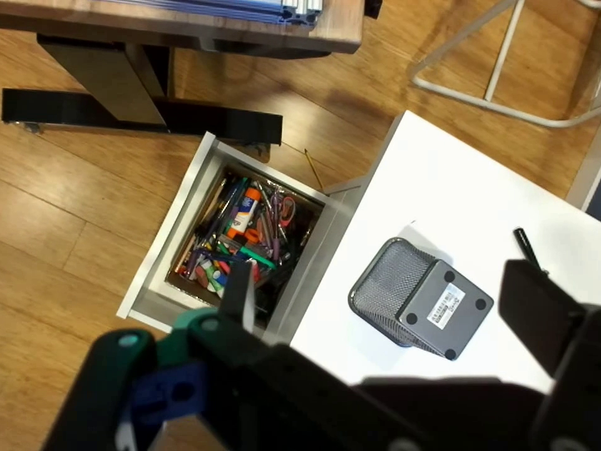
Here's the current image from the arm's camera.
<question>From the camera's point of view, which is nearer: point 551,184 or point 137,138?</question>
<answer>point 137,138</answer>
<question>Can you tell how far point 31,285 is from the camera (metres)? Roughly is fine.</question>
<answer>1.2</answer>
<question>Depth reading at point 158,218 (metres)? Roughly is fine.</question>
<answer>1.2</answer>
